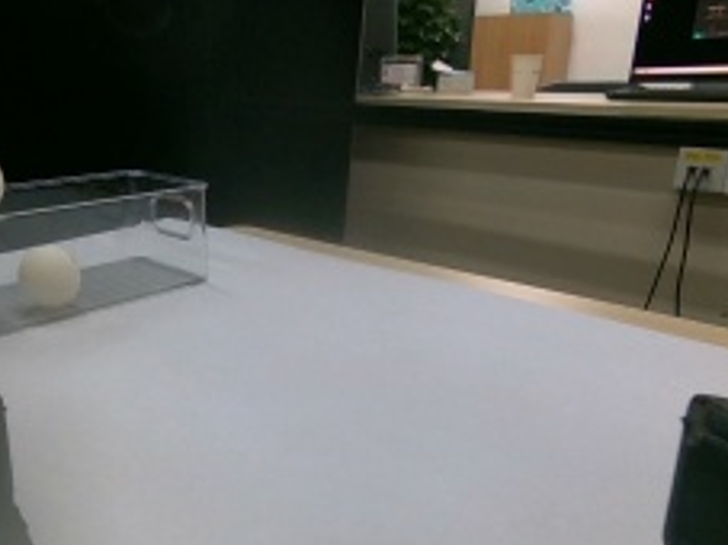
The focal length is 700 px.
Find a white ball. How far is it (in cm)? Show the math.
Location: (52, 277)
Opposite edges: (20, 277), (78, 277)
Size in the image = 78 - 20 = 58 px
Real size ≈ 3.6 cm
Distance = focal length · real size / size in the image = 700 · 3.6 / 58 = 43.4 cm
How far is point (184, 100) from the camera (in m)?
1.06
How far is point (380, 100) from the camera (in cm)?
179.7
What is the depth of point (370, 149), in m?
1.87
